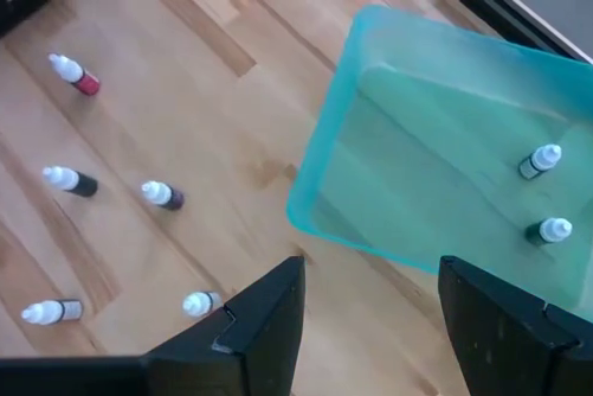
To put the bottle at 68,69 at the white cap at 59,176, which way in the frame must it move? Answer with up or down.
down
Using the teal tray at 449,100 as the anchor, say whether the white cap at 59,176 is right or left of it in the image.
left
which way from the jaws is the bottle in the image, right or left?
left
With a forward move of 17 cm, do the fingertips end up short of where they'd be level with the bottle?
yes
